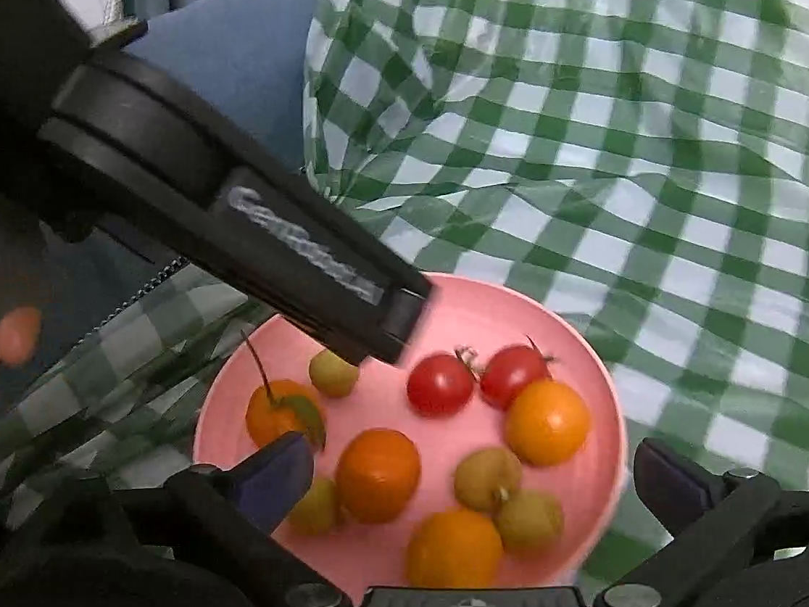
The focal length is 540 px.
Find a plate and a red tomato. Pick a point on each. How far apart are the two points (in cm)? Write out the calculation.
Plate: pixel (473, 313), depth: about 29.8 cm
Red tomato: pixel (441, 382), depth: about 25.3 cm
Difference in the image plane: about 3.5 cm
Depth difference = 29.8 - 25.3 = 4.5 cm
Straight-line distance = sqrt(difference in the image plane^2 + depth difference^2) = sqrt(3.5^2 + 4.5^2) = 5.7 cm
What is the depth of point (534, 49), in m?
0.470
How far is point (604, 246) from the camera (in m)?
0.360
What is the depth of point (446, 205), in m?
0.374
